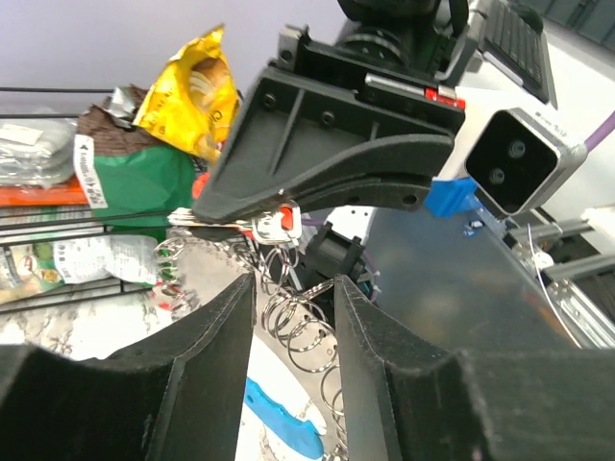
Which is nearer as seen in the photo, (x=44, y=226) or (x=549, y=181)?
(x=549, y=181)

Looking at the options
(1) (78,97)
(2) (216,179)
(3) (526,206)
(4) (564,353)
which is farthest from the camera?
(1) (78,97)

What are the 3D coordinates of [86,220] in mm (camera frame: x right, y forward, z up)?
(-281, 468, 18)

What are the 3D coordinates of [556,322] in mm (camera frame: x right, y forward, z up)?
(477, 720, -168)

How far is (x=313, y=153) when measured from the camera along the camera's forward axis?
0.176 meters

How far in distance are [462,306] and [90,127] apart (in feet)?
2.137

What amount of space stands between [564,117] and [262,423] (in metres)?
2.424

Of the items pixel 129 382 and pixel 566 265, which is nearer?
pixel 129 382

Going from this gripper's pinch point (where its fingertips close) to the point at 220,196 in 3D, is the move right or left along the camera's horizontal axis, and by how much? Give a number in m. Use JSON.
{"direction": "left", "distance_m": 0.030}

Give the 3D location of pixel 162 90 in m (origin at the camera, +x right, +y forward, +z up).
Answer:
(-0.166, 0.421, 0.163)

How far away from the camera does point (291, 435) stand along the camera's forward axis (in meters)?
0.488

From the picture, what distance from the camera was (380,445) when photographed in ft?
0.207

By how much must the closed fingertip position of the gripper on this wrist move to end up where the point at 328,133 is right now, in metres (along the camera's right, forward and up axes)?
(0.015, 0.036, 0.069)

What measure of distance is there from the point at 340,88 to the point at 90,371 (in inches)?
6.65

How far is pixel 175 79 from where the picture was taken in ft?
1.402

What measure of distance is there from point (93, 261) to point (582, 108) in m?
2.478

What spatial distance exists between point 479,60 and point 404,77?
0.600 m

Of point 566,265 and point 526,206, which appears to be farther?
point 566,265

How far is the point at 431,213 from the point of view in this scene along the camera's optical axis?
873 mm

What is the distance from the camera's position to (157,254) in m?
0.558

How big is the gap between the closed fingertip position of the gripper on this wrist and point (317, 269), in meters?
0.411

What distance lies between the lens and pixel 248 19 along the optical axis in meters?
0.564

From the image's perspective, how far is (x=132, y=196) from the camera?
0.462m

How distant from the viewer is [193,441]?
0.071m

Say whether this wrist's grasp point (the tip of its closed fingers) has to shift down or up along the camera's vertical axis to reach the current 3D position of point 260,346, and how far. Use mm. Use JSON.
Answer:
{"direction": "down", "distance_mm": 150}

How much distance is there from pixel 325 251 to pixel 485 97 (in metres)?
0.376

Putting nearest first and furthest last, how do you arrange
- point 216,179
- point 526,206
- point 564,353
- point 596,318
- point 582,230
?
point 564,353 → point 216,179 → point 526,206 → point 596,318 → point 582,230
